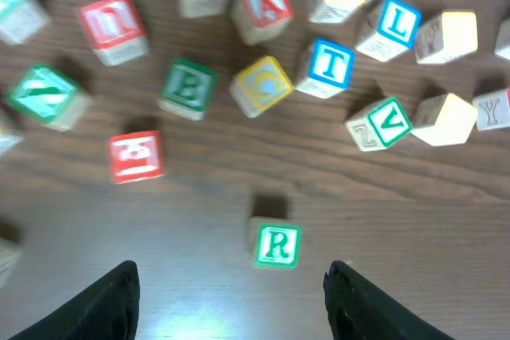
Suppose the green-edged block at [279, 239] and the green cube at [188, 90] swapped positions. From the camera's view, which side of the green-edged block at [279, 239] would the green cube at [188, 90] sit on, right or left?
=> Right.
Passing an item from the spot of the green-edged block at [279, 239] to the spot of the green cube at [188, 90], which image direction does it move: right or left?
=> Left.
